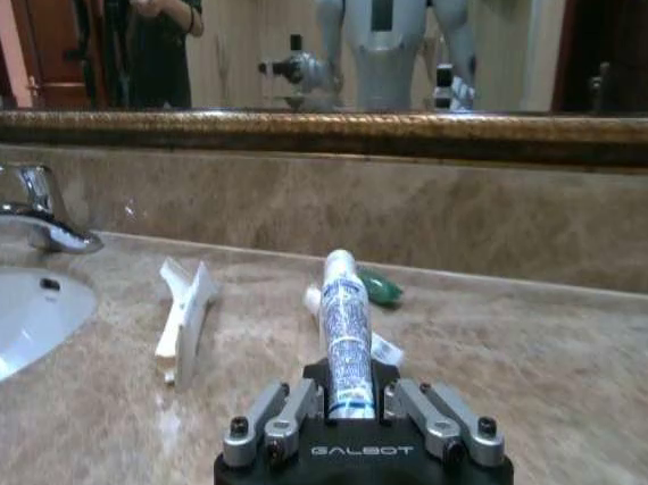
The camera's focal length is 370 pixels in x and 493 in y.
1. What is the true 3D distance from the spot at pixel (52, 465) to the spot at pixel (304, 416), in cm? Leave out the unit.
27.5
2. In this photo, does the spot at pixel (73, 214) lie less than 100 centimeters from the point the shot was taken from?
Yes
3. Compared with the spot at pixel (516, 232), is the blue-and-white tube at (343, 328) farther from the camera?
No
